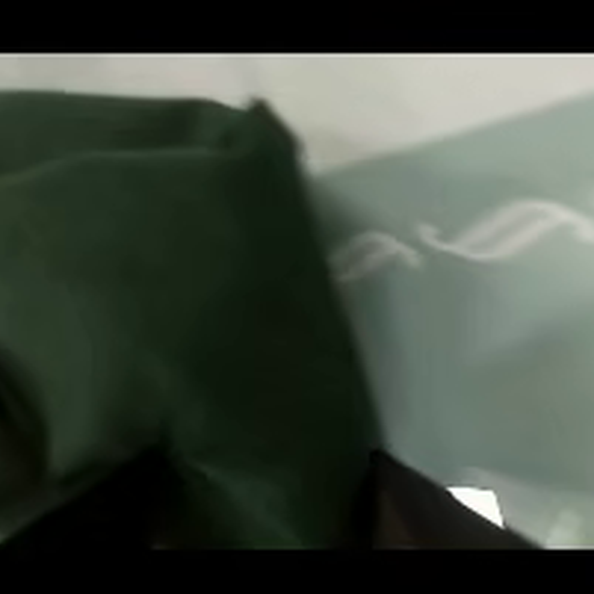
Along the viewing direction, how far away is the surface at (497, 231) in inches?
4.8
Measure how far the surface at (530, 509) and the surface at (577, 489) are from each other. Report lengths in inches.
0.5
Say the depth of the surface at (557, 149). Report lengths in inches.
4.4
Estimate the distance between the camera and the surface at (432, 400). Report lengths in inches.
5.8
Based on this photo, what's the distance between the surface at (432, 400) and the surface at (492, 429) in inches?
0.6
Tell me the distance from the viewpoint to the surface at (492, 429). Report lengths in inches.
5.4
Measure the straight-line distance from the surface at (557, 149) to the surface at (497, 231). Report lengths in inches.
0.7
